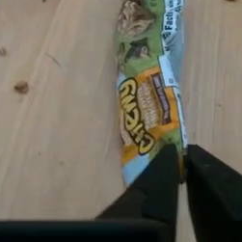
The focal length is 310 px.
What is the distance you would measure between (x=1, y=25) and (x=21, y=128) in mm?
64

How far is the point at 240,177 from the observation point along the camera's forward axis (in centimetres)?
7.6

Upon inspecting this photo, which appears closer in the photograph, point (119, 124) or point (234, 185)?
point (234, 185)

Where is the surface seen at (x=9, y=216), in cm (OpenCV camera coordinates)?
(-4.4, 3.8, 13.2)

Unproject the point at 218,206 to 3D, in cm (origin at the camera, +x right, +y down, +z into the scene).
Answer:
(2.1, 1.8, 6.6)

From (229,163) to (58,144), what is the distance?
3.07 inches

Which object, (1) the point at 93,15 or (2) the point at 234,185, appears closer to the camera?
(2) the point at 234,185

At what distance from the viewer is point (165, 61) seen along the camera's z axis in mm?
131

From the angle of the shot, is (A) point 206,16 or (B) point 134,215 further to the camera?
(A) point 206,16

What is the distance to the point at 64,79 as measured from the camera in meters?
0.16

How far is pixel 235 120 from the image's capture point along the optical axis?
0.15 metres

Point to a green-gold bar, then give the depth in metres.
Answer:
[151,64], 0.133 metres

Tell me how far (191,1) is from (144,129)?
0.333 ft

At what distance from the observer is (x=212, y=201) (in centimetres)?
7.0

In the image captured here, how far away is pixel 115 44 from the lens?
169 mm

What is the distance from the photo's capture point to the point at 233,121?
0.15 meters

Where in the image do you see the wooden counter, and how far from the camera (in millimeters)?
[54,121], 150 millimeters

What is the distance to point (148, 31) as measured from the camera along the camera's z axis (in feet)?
0.46

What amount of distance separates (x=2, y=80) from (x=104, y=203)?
7.9 centimetres
